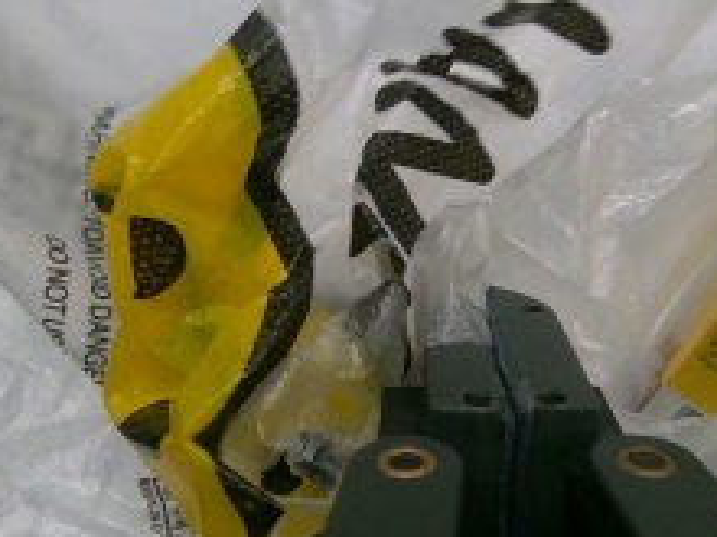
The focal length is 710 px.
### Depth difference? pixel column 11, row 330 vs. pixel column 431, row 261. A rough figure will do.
Approx. 4 cm

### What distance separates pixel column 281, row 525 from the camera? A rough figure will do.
Approx. 10 cm

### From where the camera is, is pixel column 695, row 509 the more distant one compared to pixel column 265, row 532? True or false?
False

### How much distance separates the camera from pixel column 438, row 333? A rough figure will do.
Approx. 10 cm

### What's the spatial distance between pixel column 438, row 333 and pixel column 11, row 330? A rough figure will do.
Approx. 9 cm

